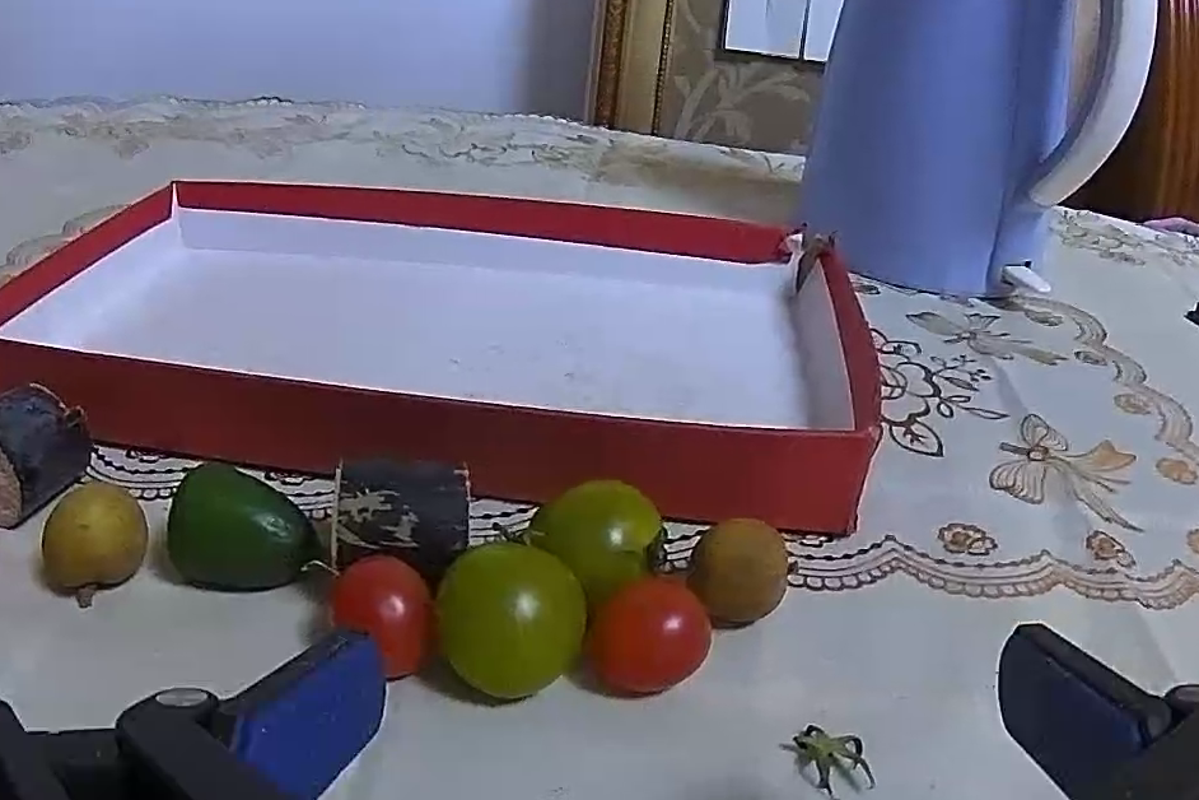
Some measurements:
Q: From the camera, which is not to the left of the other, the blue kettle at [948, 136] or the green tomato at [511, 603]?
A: the blue kettle
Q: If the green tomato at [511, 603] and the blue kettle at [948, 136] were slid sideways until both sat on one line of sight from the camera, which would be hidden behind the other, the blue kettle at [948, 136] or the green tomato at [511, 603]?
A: the blue kettle
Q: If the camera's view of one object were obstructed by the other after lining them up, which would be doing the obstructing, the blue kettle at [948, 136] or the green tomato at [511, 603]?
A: the green tomato
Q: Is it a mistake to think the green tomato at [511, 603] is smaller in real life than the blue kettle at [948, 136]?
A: no
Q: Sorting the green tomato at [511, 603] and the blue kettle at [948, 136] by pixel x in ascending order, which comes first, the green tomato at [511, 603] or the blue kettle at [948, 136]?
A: the green tomato
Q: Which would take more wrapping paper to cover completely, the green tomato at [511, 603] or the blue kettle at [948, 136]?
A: the blue kettle
